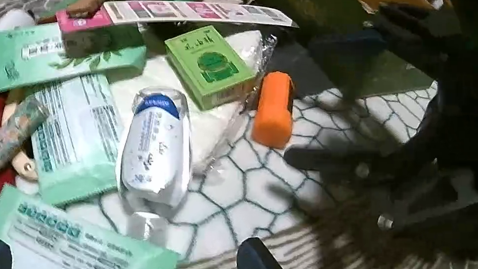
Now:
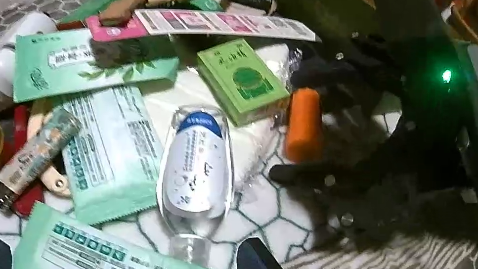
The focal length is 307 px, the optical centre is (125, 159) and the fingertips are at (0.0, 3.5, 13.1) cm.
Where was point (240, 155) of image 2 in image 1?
[202, 137]
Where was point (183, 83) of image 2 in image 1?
[151, 70]
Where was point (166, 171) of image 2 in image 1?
[124, 152]
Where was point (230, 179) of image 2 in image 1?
[187, 159]
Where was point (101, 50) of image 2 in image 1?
[72, 42]
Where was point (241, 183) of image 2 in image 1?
[202, 165]
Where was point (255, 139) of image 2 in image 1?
[221, 122]
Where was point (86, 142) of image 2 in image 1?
[52, 128]
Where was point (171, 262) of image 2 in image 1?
[126, 241]
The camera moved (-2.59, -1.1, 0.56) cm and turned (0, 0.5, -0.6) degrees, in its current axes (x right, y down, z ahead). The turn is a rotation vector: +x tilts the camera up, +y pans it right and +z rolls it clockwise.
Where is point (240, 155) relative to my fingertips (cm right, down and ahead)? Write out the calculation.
Same point in image 1: (202, 137)
Lens distortion: too large to triangulate
Depth ≈ 18.3 cm
Right of the camera ≈ 7.3 cm
Down from the camera ≈ -0.3 cm
From the fingertips = (right, down, depth) − fingertips = (7.3, -0.3, 18.3) − (0.0, 3.5, 13.1) = (7.3, -3.8, 5.2) cm
Would closing now pinch that exact spot? no
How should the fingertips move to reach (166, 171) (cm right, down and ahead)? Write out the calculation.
Same point in image 1: (124, 152)
Lens distortion: small
Corrected for the turn = (124, 152) rotated by (0, -0.5, 0.6) degrees = (121, 152)
Shift in x = 121 − 166 = -45 px
Pixels from centre = 121 − 125 = -4 px
Depth = (focal length × move right − pixels from centre × move ahead) / shift = (307 × (-2.59) − (-4) × 0.56) / (-45) = (-795.13 − (-2.24)) / (-45) = -792.89 / (-45) = 17.6 cm
Right of the camera = (x − centre x) × depth / focal length = (166 − 125) × 17.6 / 307 = 2.4 cm
Down from the camera = (y − centre y) × depth / focal length = (171 − 159) × 17.6 / 307 = 0.7 cm
From the fingertips = (right, down, depth) − fingertips = (2.4, 0.7, 17.6) − (0.0, 3.5, 13.1) = (2.4, -2.8, 4.5) cm
Would closing now pinch that exact spot? no
